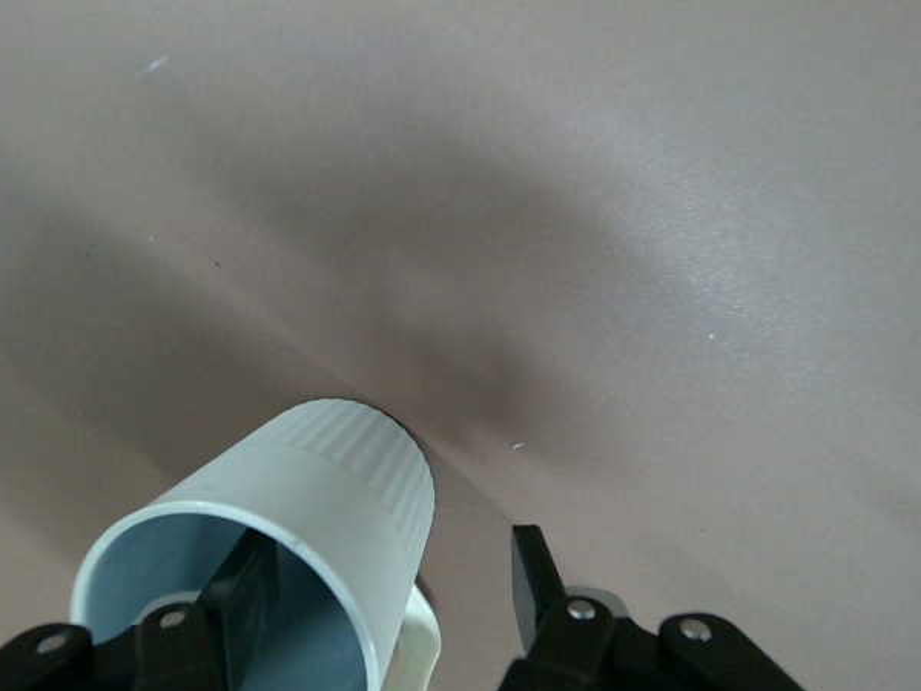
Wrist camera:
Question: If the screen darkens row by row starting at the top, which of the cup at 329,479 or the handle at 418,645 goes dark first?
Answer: The cup

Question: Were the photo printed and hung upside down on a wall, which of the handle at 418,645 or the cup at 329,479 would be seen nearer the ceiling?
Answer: The handle

